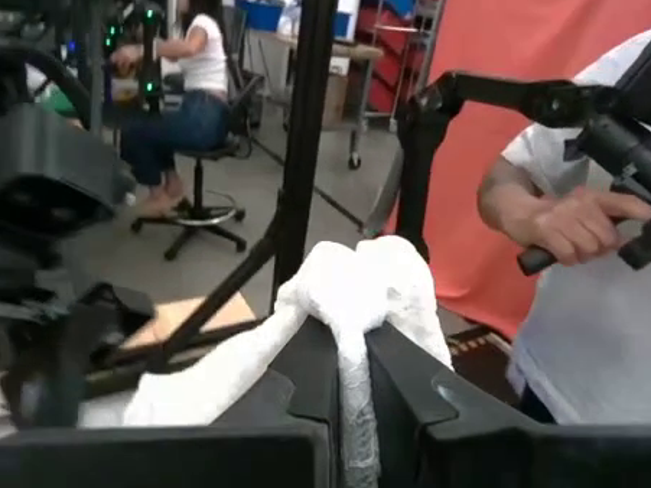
Could you figure out which of point (358, 279) and point (309, 357) is farther away?
point (358, 279)
Is the distance from the camera to the fabric near (358, 296) smaller than the distance from the camera to point (394, 467)? True or false?
false
how far away is point (360, 259) from the camera in this shot
4.2in
what's the gap in depth from point (637, 211) to point (147, 257)
82.0in
What distance separates point (41, 302) from the camera?
7.9in
